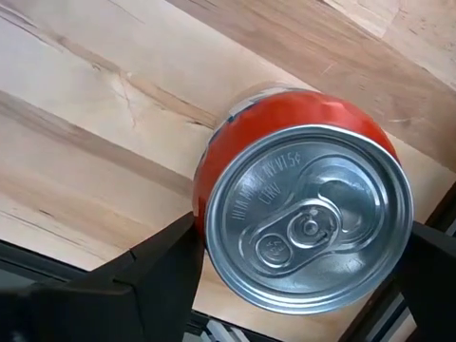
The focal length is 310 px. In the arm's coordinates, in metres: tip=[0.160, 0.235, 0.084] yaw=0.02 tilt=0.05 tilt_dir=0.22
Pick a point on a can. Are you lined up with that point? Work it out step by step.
Can: at (303, 199)
Where the gripper would land: (302, 223)
Error right in the picture ≈ -0.004 m
Error up in the picture ≈ 0.021 m
Picture right, in the arm's axes = (cos(yaw), sin(yaw)) = (cos(0.02), sin(0.02)) = (1.000, 0.020)
Picture up, in the arm's axes = (-sin(yaw), cos(yaw)) = (-0.020, 1.000)
Move = error right × picture right + error up × picture up = -0.004 × (1.000, 0.020) + 0.021 × (-0.020, 1.000) = (-0.004, 0.021) m
Goal = tip + move = (0.160, 0.235) + (-0.004, 0.021) = (0.156, 0.256) m
Length of the move = √((-0.004)² + 0.021²) = 0.021 m
Lined up (within 0.02 m)? 0.021 ≥ 0.02, so no
